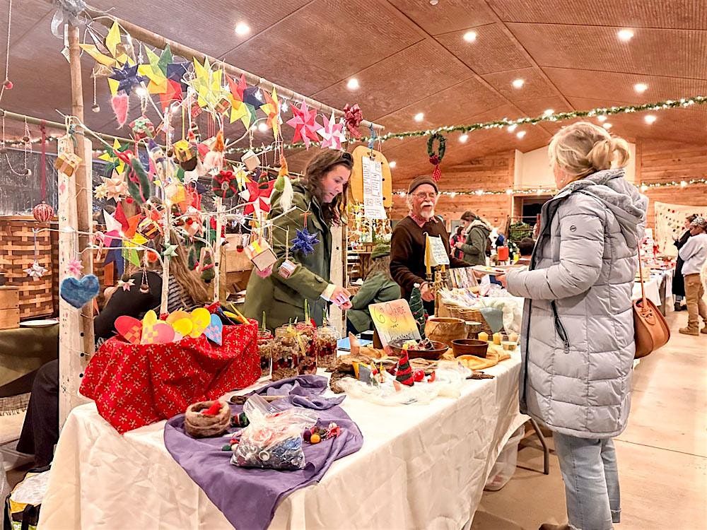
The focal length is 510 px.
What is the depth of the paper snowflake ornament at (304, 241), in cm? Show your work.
Edges: (306, 228), (293, 253)
True span ≈ 10.0 cm
Span in the image = √((306 − 293)² + (253 − 228)²) = 28 px
Depth = focal length × true span / span in the image = 510 × 10.0 / 28 = 182.1 cm
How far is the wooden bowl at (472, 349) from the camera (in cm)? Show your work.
Edges: (451, 347), (487, 349)
True span ≈ 13.3 cm
Span in the image = √((487 − 451)² + (349 − 347)²) = 36 px
Depth = focal length × true span / span in the image = 510 × 13.3 / 36 = 188.4 cm
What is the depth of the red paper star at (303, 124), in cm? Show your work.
Edges: (305, 102), (305, 146)
True span ≈ 18.7 cm
Span in the image = 146 − 102 = 44 px
Depth = focal length × true span / span in the image = 510 × 18.7 / 44 = 216.8 cm
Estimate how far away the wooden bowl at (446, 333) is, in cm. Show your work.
Edges: (425, 331), (467, 331)
True span ≈ 16.7 cm
Span in the image = 467 − 425 = 42 px
Depth = focal length × true span / span in the image = 510 × 16.7 / 42 = 202.8 cm
